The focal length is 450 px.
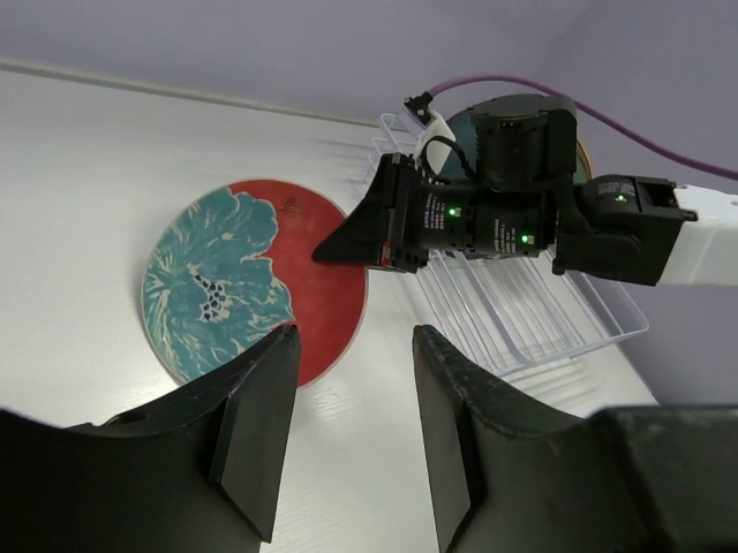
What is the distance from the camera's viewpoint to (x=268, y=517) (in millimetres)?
108

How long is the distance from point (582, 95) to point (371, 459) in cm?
78.3

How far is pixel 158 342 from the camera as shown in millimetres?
398

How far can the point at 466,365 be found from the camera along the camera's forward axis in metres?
0.104

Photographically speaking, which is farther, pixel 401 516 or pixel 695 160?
pixel 695 160

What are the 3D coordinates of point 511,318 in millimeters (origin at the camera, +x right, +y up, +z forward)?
(211, -54, 685)

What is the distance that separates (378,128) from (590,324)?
0.526m

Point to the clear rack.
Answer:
(542, 317)

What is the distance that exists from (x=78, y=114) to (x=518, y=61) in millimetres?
774

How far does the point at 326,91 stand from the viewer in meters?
0.781

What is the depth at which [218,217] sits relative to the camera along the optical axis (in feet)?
1.426

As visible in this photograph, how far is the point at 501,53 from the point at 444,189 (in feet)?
2.101

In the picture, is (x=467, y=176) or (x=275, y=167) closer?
(x=467, y=176)

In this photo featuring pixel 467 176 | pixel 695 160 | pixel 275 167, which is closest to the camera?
pixel 467 176

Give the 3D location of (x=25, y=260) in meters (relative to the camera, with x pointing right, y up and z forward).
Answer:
(-0.305, 0.019, 0.393)

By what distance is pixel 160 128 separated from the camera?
0.575 meters

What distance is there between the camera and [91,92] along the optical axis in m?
0.555

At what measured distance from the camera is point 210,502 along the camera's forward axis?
0.072m
